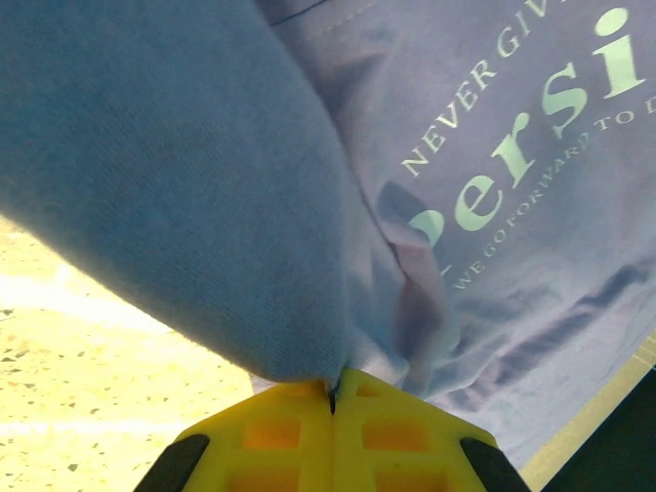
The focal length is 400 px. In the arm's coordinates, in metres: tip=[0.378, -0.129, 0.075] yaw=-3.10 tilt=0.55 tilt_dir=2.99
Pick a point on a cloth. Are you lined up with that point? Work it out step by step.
Cloth: pixel (205, 205)
Where the gripper would land: (312, 362)
Offset right in the image ≈ -0.013 m
Offset up in the image ≈ 0.036 m
Image right, in the arm's axes = (cos(yaw), sin(yaw)) = (cos(-3.10), sin(-3.10)) = (-0.999, -0.042)
Image up, in the arm's axes = (-sin(yaw), cos(yaw)) = (0.042, -0.999)
Move = offset right × image right + offset up × image up = -0.013 × (-0.999, -0.042) + 0.036 × (0.042, -0.999) = (0.014, -0.035) m
Goal = tip + move = (0.378, -0.129) + (0.014, -0.035) = (0.392, -0.164) m
Length of the move = √(0.014² + (-0.035)²) = 0.038 m
Lined up (within 0.02 m)? 0.038 ≥ 0.02, so no
